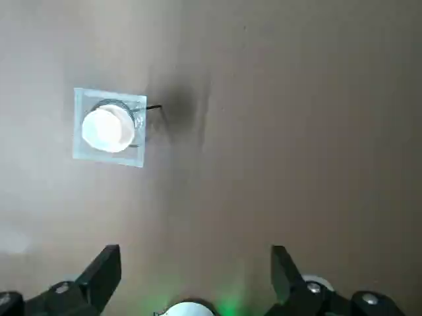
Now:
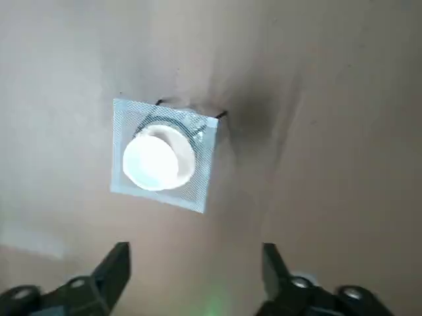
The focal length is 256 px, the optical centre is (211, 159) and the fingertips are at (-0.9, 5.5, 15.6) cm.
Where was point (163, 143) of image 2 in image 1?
[112, 115]
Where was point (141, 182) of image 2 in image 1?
[96, 145]
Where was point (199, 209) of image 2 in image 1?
[140, 165]
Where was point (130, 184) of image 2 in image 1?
[87, 149]
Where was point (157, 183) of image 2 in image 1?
[108, 146]
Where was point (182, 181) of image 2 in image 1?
[126, 145]
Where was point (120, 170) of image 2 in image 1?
[80, 137]
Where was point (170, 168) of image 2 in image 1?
[117, 133]
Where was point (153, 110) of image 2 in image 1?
[104, 95]
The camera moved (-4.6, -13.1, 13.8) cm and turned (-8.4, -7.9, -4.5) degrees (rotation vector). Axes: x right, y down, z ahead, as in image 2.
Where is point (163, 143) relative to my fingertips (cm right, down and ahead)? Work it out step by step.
In image 1: (112, 115)
Lens distortion: small
With the camera's turn undone = (112, 115) rotated by (8.4, 7.9, 4.5) degrees = (153, 71)
Disparity in y = 71 - 143 = -72 px
Pixels from centre = 71 - 159 = -88 px
Depth = (focal length * move down - pixels from centre * move ahead) / disparity = (256 * (-13.1) - (-88) * 13.8) / (-72) = (-3353.6 - (-1214.4)) / (-72) = -2139.2 / (-72) = 29.7 cm
Right of the camera = (x - centre x) * depth / focal length = (163 - 211) * 29.7 / 256 = -5.6 cm
Down from the camera = (y - centre y) * depth / focal length = (143 - 159) * 29.7 / 256 = -1.9 cm
Offset = (right, down, depth) - fingertips = (-5.6, -1.9, 29.7) - (-0.9, 5.5, 15.6) = (-4.7, -7.4, 14.1) cm
Would closing now pinch that exact spot? no
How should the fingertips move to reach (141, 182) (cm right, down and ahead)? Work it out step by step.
In image 1: (96, 145)
Lens distortion: small
With the camera's turn undone = (96, 145) rotated by (8.4, 7.9, 4.5) degrees = (137, 101)
Disparity in y = 101 - 182 = -81 px
Pixels from centre = 101 - 159 = -58 px
Depth = (focal length * move down - pixels from centre * move ahead) / disparity = (256 * (-13.1) - (-58) * 13.8) / (-81) = (-3353.6 - (-800.4)) / (-81) = -2553.2 / (-81) = 31.5 cm
Right of the camera = (x - centre x) * depth / focal length = (141 - 211) * 31.5 / 256 = -8.6 cm
Down from the camera = (y - centre y) * depth / focal length = (182 - 159) * 31.5 / 256 = 2.8 cm
Offset = (right, down, depth) - fingertips = (-8.6, 2.8, 31.5) - (-0.9, 5.5, 15.6) = (-7.7, -2.7, 15.9) cm
Would closing now pinch that exact spot? no
